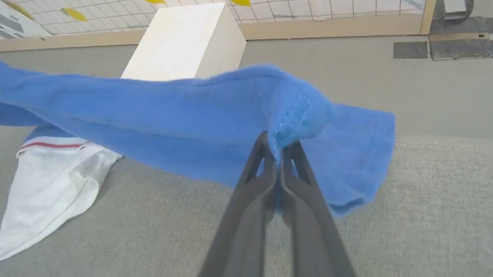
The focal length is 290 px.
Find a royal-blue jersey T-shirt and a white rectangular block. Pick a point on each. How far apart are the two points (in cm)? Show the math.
Royal-blue jersey T-shirt: pixel (156, 114), depth ~ 15.8 cm
White rectangular block: pixel (185, 41), depth ~ 70.0 cm
Gap across the image ~ 22.4 cm
Depth gap = 70.0 - 15.8 = 54.2 cm
Straight-line distance = sqrt(gap across the image**2 + depth gap**2) = sqrt(22.4**2 + 54.2**2) = 58.6 cm
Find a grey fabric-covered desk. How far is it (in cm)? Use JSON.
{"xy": [476, 230], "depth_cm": 17.2}
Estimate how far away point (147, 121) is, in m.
0.16
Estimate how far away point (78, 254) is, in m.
0.24
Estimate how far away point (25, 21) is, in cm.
102.6
